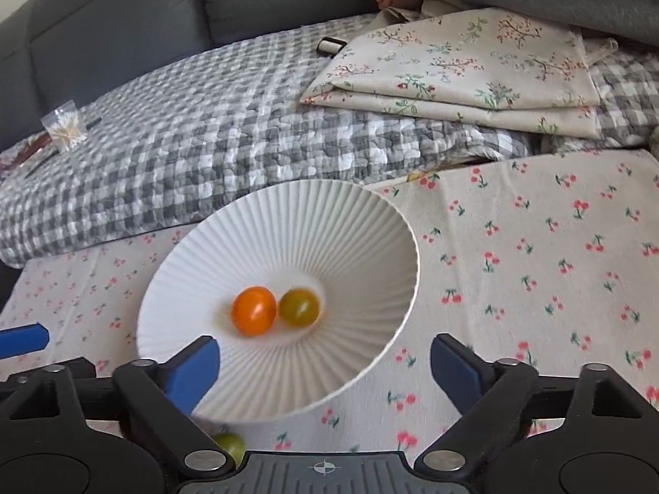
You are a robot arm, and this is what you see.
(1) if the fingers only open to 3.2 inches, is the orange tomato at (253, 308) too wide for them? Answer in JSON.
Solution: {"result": false}
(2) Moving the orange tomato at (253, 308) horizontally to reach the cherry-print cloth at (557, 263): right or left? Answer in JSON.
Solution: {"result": "right"}
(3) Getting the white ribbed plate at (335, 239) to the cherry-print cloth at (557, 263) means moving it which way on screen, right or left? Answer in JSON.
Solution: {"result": "right"}
